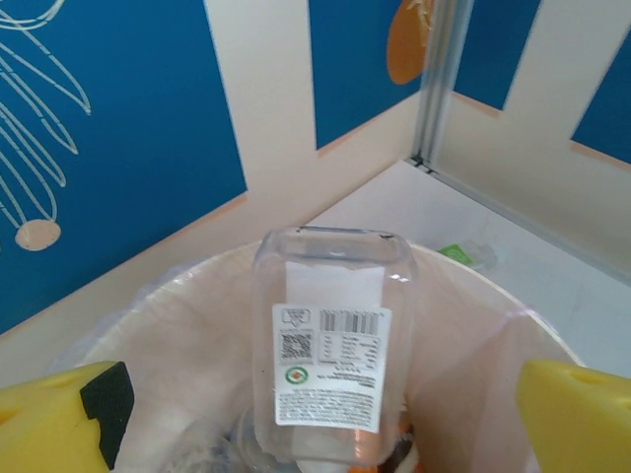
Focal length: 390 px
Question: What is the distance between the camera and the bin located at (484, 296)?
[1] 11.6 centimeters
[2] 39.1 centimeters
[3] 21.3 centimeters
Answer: 3

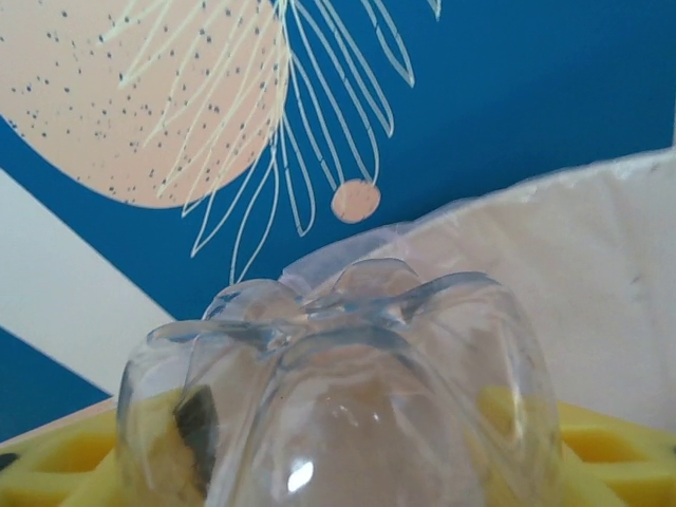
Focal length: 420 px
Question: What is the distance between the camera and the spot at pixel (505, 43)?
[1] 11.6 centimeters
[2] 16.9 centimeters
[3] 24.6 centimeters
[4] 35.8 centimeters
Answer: 3

